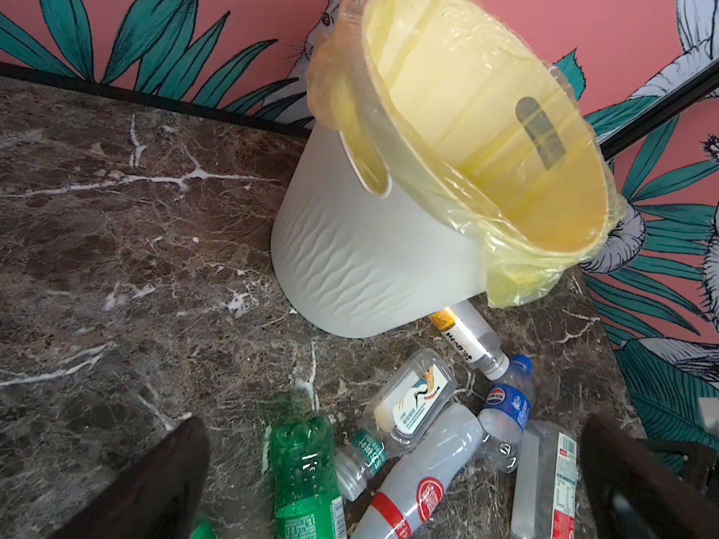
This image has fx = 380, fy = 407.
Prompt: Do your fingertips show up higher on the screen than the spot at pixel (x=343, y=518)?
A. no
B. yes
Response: B

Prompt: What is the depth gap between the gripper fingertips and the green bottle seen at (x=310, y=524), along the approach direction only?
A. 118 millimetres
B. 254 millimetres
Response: A

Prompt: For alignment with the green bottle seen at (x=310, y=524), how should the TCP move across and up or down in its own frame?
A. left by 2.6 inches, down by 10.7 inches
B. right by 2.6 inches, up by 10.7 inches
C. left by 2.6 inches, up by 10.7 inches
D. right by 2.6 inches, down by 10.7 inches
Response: A

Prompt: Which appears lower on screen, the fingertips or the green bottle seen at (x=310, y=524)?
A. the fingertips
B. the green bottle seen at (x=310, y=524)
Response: B

